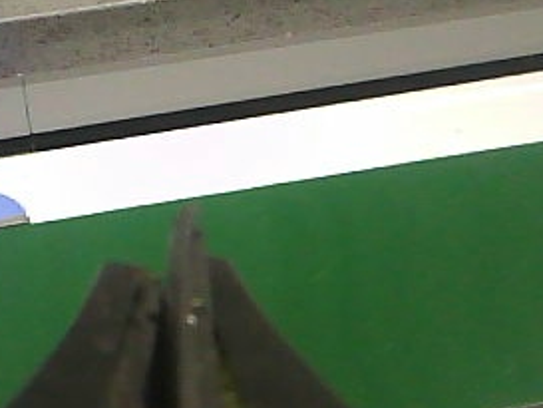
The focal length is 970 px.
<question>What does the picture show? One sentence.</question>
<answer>A dark gripper is seen over a flat green surface with a white strip along its far edge, a grey and black border beyond it, and part of a blue object at the left.</answer>
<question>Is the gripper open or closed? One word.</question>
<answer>Closed</answer>
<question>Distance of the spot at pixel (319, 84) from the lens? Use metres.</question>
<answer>0.645m</answer>
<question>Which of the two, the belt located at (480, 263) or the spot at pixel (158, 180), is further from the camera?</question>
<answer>the spot at pixel (158, 180)</answer>
